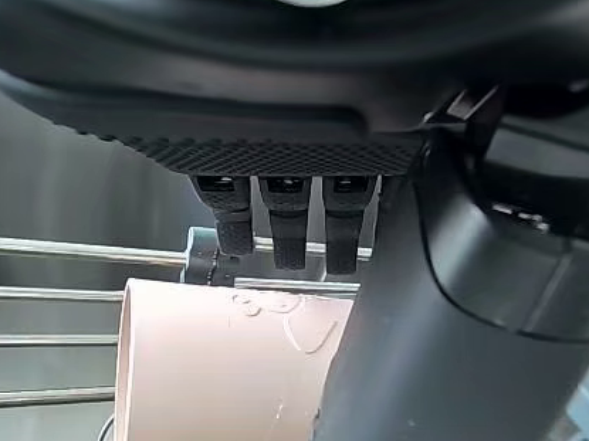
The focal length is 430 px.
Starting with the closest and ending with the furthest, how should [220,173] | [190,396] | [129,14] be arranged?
[129,14], [220,173], [190,396]

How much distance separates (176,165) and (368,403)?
6.5 cm

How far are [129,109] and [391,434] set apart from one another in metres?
0.068

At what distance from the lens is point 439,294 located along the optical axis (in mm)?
62

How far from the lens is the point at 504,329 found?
0.192ft

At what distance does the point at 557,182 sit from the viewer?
0.206 ft

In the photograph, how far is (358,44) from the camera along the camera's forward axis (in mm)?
49

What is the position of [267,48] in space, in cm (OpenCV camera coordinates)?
(-0.3, -1.9, 5.0)

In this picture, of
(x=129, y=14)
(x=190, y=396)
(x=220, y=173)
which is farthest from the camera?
(x=190, y=396)

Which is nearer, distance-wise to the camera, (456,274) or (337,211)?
(456,274)

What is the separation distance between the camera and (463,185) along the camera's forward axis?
6.0 cm

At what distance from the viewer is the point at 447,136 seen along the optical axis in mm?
69

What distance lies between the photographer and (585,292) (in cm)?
5.4

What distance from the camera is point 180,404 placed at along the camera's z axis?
15.4 centimetres

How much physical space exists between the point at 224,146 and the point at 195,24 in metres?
0.044

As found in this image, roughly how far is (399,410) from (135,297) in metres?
0.126

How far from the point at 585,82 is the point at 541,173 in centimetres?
1.3

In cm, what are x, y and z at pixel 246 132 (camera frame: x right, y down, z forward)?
(-0.7, -1.3, 6.7)

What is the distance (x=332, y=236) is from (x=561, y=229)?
0.368 feet

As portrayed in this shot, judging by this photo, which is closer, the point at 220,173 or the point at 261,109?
the point at 261,109

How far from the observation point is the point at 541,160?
0.061 metres

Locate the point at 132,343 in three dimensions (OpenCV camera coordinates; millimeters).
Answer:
(-58, 45, 156)
